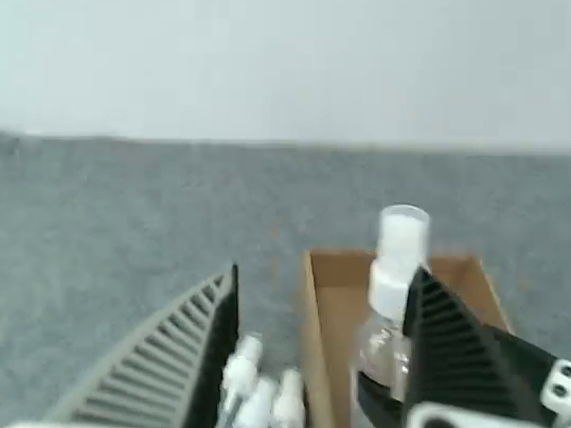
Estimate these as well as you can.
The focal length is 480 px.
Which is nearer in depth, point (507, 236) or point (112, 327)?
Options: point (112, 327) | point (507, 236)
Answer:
point (112, 327)
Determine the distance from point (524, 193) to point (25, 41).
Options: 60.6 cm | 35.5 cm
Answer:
60.6 cm
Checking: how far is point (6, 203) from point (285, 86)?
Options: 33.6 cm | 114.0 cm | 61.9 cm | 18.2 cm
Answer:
33.6 cm
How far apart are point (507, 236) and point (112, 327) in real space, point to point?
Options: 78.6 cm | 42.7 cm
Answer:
42.7 cm
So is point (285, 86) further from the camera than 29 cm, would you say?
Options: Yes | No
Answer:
Yes
